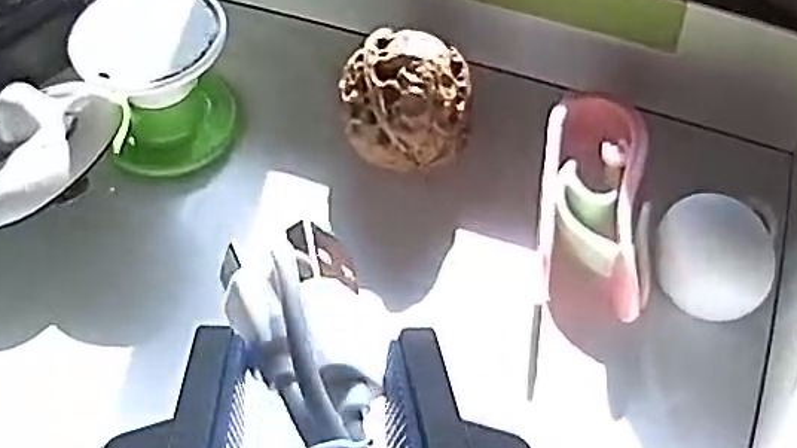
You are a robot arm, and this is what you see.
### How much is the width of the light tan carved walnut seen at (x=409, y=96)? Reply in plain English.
To grasp the light tan carved walnut seen at (x=409, y=96), the gripper must open about 2.7cm.

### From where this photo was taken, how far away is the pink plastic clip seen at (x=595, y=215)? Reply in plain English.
In this image, the depth of the pink plastic clip seen at (x=595, y=215) is roughly 17.3cm.

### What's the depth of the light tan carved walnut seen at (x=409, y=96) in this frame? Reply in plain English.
Relative to the camera, the light tan carved walnut seen at (x=409, y=96) sits at a depth of 18.4cm.

